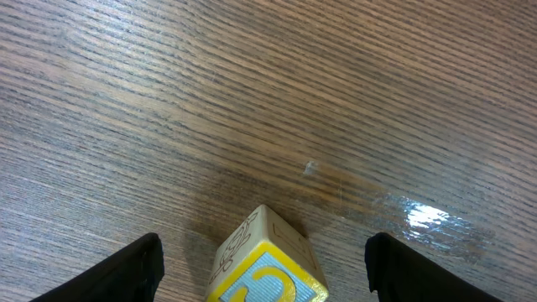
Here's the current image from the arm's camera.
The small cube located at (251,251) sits 1.3 cm from the gripper's fingertips.
